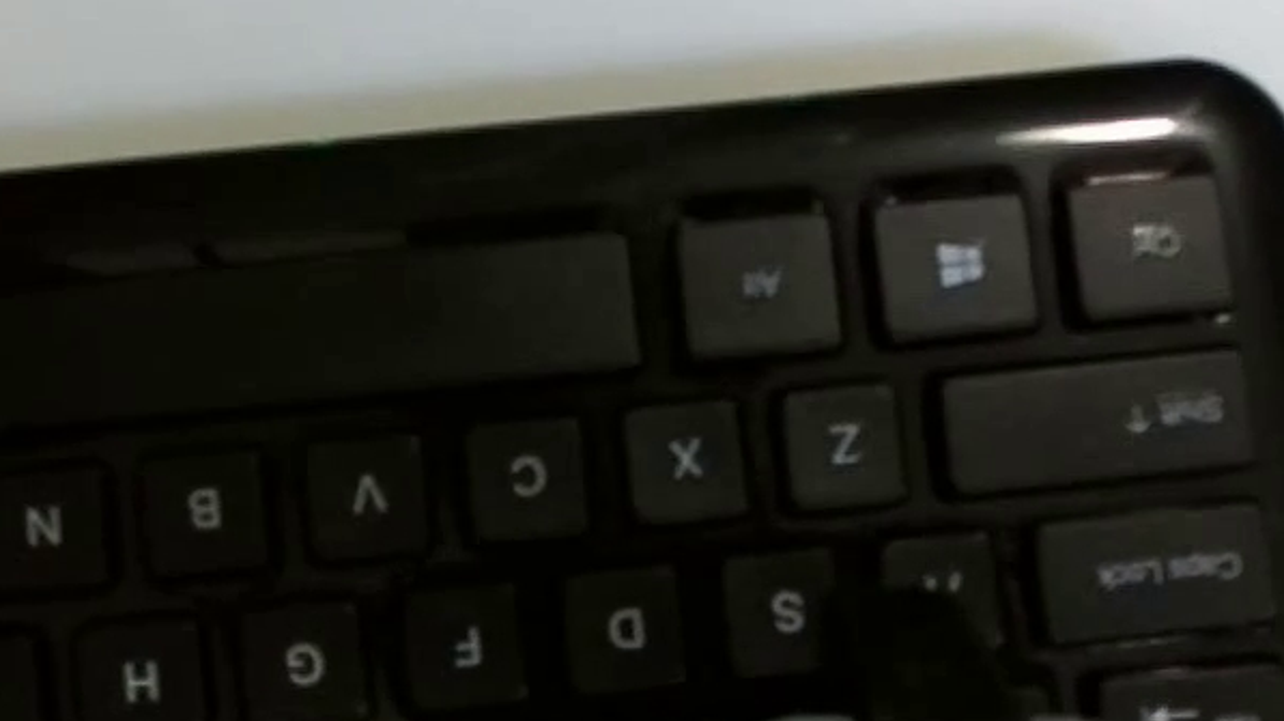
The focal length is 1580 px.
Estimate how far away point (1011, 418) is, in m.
0.188
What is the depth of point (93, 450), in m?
0.188
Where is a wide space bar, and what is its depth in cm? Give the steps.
Location: (377, 326)
Edges: (150, 276), (164, 416)
Apparent size = sqrt((164 - 150)^2 + (416 - 276)^2) = 141 px
Physical size: about 1.7 cm
Distance = focal length * physical size / apparent size = 1580 * 1.7 / 141 = 19.0 cm
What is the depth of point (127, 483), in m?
0.188
